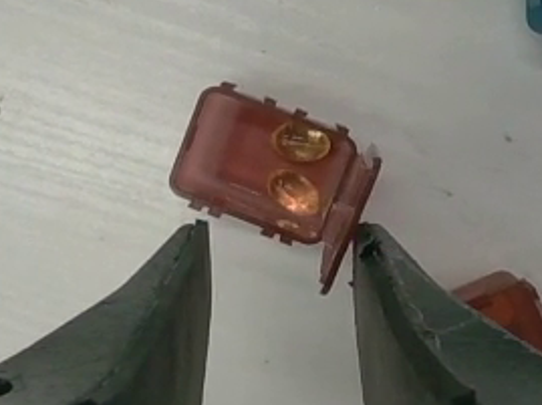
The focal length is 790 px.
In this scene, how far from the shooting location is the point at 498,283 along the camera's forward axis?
190mm

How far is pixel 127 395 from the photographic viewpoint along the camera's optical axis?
0.244ft

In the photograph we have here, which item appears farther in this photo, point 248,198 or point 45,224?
point 45,224

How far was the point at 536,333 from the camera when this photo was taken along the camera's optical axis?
0.18 meters

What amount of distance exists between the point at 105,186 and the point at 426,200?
82mm

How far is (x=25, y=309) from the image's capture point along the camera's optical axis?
21.1cm

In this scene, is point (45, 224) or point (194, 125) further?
point (45, 224)

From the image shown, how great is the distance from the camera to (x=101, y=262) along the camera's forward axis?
20.8 centimetres

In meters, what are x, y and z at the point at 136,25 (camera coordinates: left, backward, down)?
(0.034, -0.196, -0.045)

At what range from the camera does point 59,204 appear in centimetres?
20.5

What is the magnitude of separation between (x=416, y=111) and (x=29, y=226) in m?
0.10

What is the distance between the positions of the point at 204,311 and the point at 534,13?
0.345ft

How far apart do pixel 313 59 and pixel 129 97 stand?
0.05 meters

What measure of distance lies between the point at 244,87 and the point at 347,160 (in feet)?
0.12

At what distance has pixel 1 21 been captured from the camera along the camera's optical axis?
0.20 meters

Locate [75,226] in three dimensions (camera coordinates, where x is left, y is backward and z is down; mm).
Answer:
(51, -206, 6)

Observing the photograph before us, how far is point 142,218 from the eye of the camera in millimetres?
205

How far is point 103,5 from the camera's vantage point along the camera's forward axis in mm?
195

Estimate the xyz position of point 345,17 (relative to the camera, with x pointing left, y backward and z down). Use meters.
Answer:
(-0.019, -0.193, -0.046)
